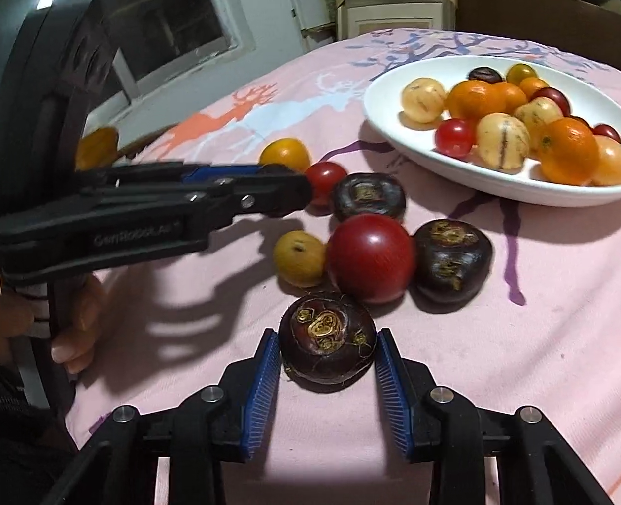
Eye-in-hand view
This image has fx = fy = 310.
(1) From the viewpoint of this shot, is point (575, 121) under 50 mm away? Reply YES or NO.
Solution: NO
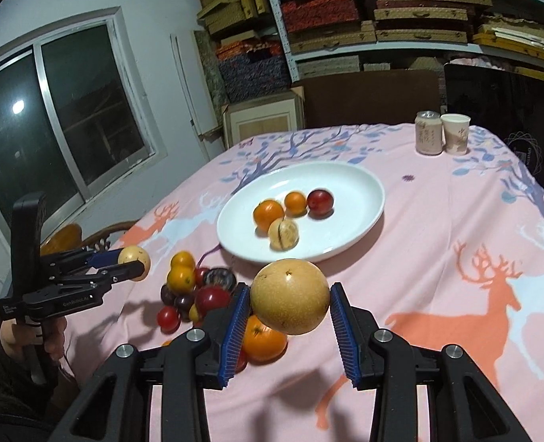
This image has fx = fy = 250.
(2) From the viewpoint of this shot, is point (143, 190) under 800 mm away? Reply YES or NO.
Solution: NO
